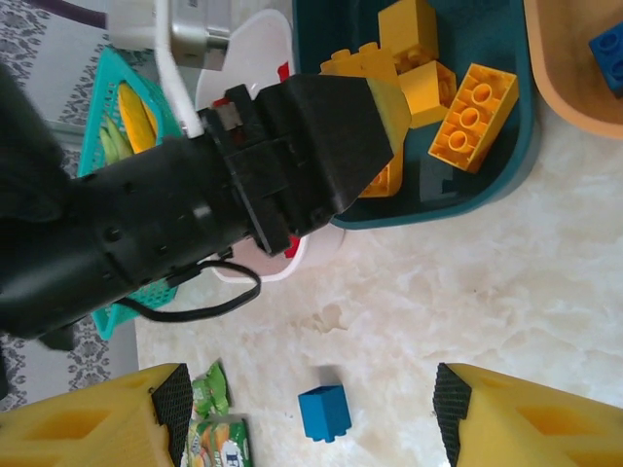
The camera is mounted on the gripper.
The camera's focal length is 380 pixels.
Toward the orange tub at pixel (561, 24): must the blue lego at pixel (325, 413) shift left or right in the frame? Right
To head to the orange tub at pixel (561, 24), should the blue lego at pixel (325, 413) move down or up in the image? Up
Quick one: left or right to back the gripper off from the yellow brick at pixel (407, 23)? Left
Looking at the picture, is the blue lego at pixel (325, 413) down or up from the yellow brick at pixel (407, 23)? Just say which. Down
